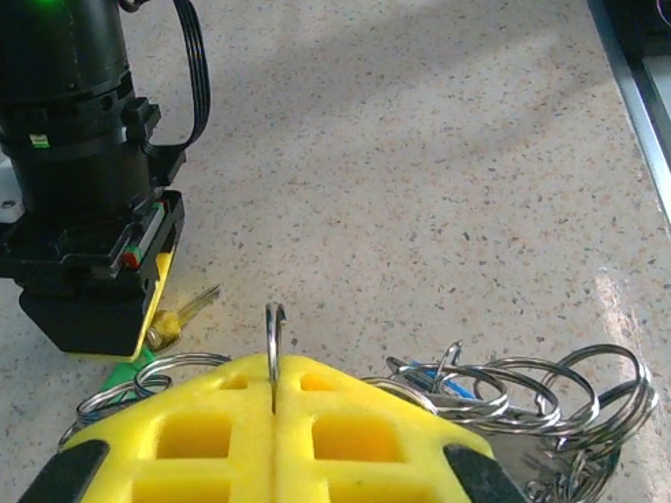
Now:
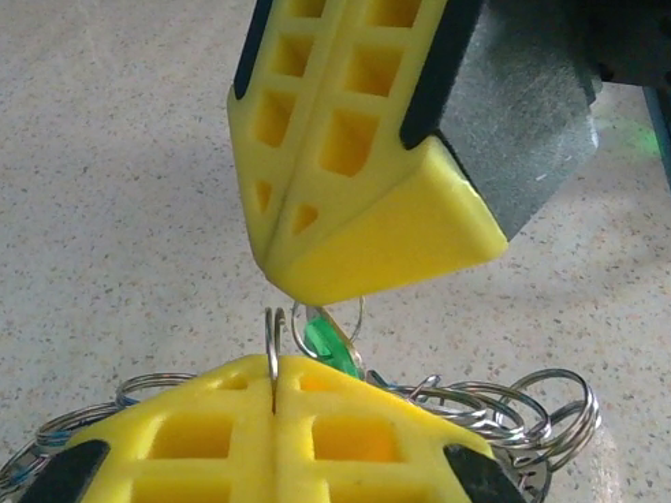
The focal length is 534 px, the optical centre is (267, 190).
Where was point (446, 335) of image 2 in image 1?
[388, 211]
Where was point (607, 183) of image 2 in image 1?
[529, 25]
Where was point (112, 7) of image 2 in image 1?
out of view
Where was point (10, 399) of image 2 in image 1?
[11, 370]
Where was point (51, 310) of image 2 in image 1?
hidden
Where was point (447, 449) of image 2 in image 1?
on the gripper
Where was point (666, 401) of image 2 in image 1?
[598, 215]
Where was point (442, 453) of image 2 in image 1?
on the gripper
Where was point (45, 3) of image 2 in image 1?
out of view
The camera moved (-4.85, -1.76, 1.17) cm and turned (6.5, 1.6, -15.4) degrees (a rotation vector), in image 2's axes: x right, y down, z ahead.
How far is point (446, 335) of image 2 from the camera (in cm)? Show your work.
Same point in image 1: (388, 211)
Lens distortion: small
With the camera's turn undone = (388, 211) rotated by (-6.5, -1.6, 15.4) degrees = (356, 301)
Disparity in x = 356 - 446 = -90 px
Pixels from centre = 356 - 267 = 89 px
Depth = (focal length * move right - pixels from centre * move ahead) / disparity = (534 * (-4.85) - 89 * 1.17) / (-90) = (-2589.9 - 104.13) / (-90) = -2694.03 / (-90) = 29.9 cm
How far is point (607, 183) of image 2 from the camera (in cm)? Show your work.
Same point in image 1: (529, 25)
Lens distortion: small
With the camera's turn undone = (529, 25) rotated by (-6.5, -1.6, 15.4) degrees = (531, 161)
Disparity in x = 531 - 607 = -76 px
Pixels from centre = 531 - 267 = 264 px
Depth = (focal length * move right - pixels from centre * move ahead) / disparity = (534 * (-4.85) - 264 * 1.17) / (-76) = (-2589.9 - 308.88) / (-76) = -2898.78 / (-76) = 38.1 cm
